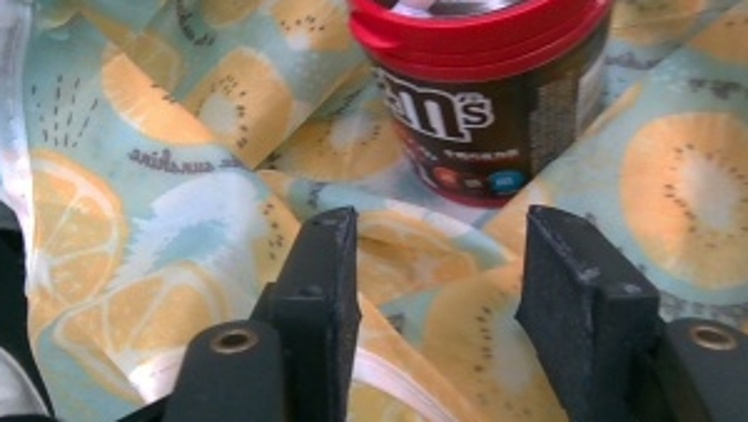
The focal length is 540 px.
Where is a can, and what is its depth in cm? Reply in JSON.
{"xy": [479, 8], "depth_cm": 10.8}
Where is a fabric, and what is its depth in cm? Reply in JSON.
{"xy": [180, 111], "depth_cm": 14.7}
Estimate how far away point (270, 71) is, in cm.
17.7
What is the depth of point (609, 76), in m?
0.160
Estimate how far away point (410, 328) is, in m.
0.113
